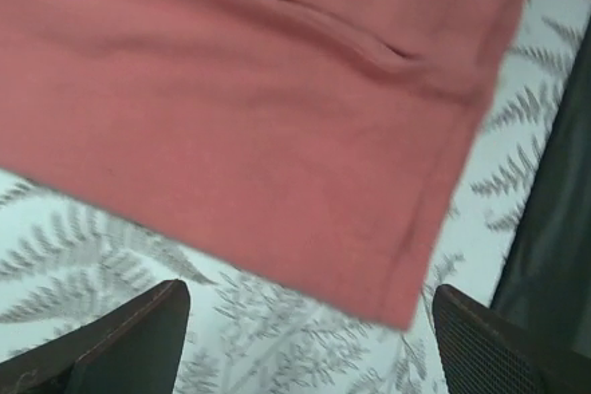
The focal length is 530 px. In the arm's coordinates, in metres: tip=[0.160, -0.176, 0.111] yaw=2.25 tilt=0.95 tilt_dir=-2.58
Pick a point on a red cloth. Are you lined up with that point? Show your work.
Red cloth: at (255, 79)
Spot straight below the gripper: (276, 282)
Offset right in the image ≈ -0.011 m
Offset up in the image ≈ 0.093 m
Image right, in the arm's axes = (cos(yaw), sin(yaw)) = (cos(2.25), sin(2.25)) = (-0.628, 0.778)
Image up, in the arm's axes = (-sin(yaw), cos(yaw)) = (-0.778, -0.628)
Move = offset right × image right + offset up × image up = -0.011 × (-0.628, 0.778) + 0.093 × (-0.778, -0.628) = (-0.065, -0.067) m
New position = tip + move = (0.160, -0.176) + (-0.065, -0.067) = (0.095, -0.243) m
Length of the move = √((-0.065)² + (-0.067)²) = 0.093 m
Lined up (within 0.02 m)? 0.093 ≥ 0.02, so no
